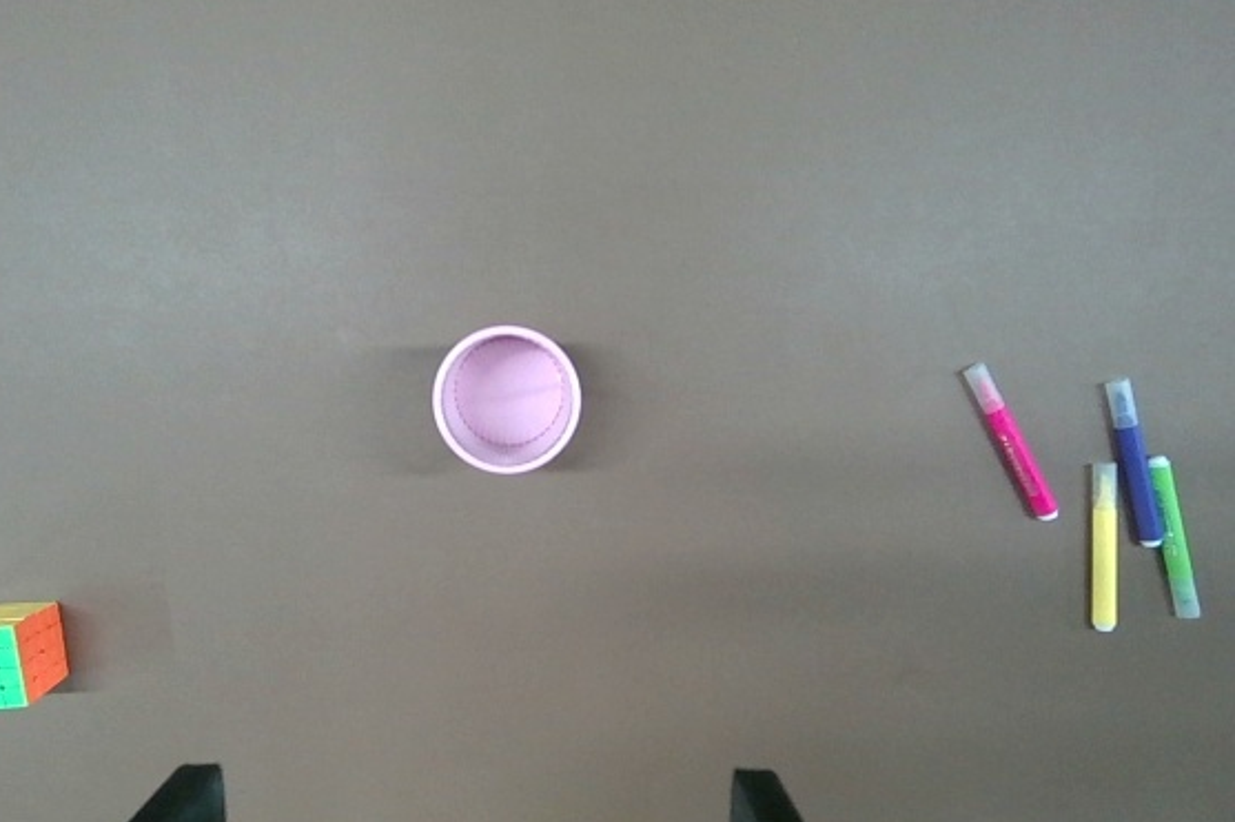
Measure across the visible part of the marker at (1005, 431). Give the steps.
Physical size ≈ 13.1 cm
Edge pixels: (973, 367), (1050, 519)
Size in the image = √((1050 - 973)² + (519 - 367)²) = 170 px
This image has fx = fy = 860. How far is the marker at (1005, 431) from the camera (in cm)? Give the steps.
Distance = focal length · physical size / size in the image = 860 · 13.1 / 170 = 66.3 cm
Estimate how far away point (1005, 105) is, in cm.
59.1
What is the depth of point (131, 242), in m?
0.598
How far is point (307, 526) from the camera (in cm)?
63.6
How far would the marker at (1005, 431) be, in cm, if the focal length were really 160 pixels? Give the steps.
Distance = focal length · physical size / size in the image = 160 · 13.1 / 170 = 12.3 cm
